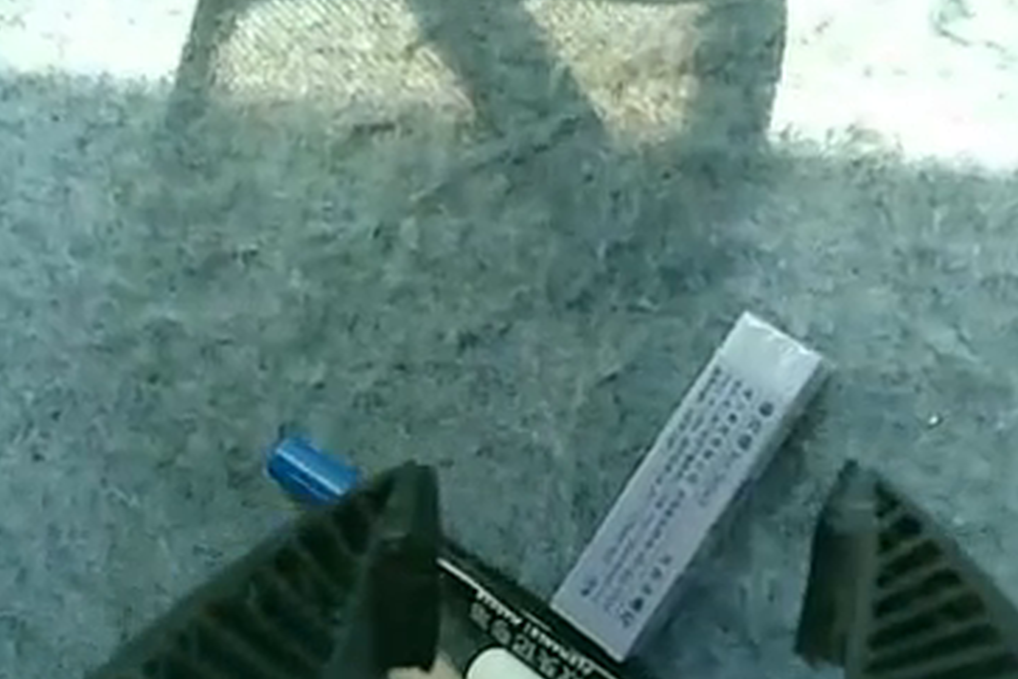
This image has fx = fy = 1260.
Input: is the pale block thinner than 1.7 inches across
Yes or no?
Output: Yes.
